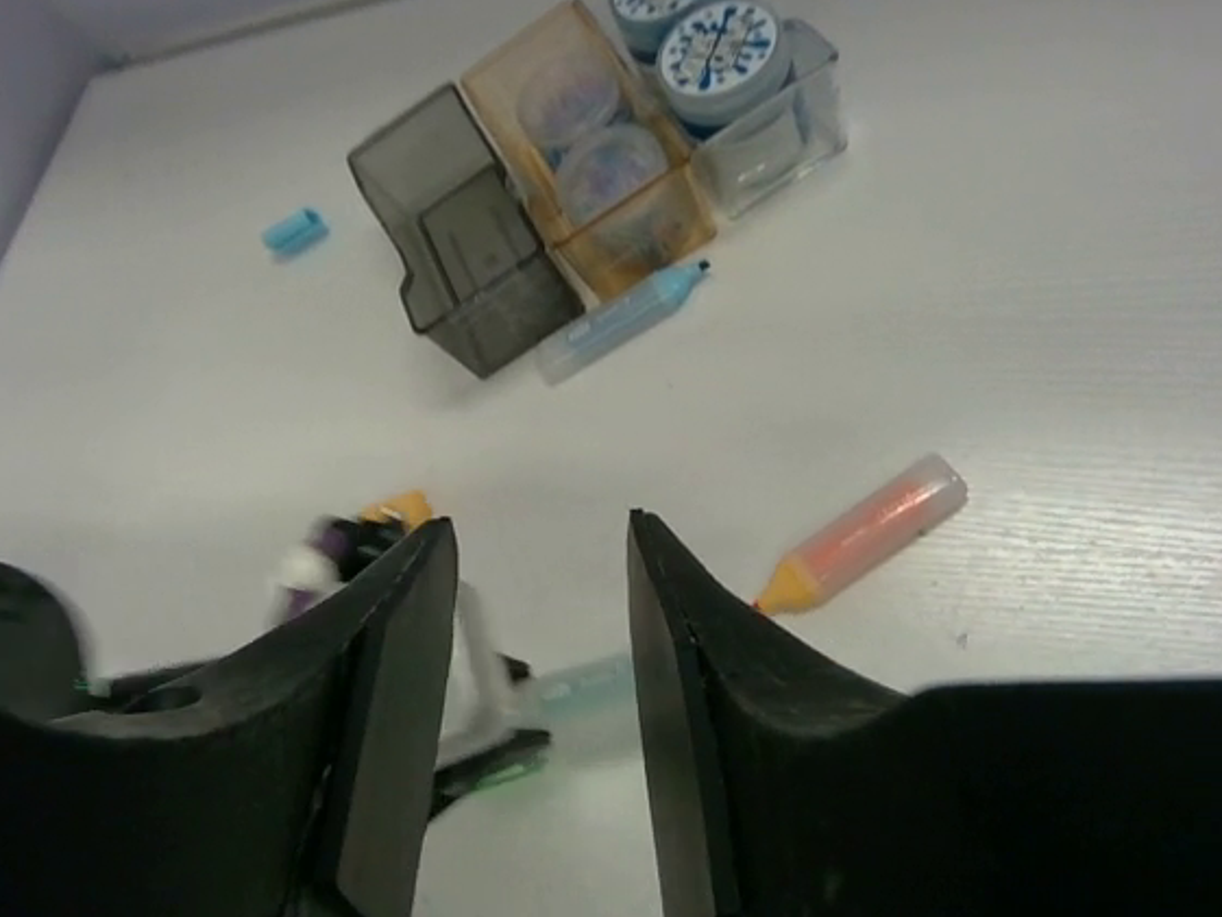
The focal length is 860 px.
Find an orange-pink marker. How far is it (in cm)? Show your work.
Location: (926, 493)
Edges: (841, 517), (875, 565)
Span in the image = √((875 - 841)² + (565 - 517)²) = 59 px
Real span ≈ 2.4 cm
Depth = focal length × real span / span in the image = 860 × 2.4 / 59 = 35.0 cm
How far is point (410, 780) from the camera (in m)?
0.11
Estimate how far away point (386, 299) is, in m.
0.55
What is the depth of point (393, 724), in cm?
9.7
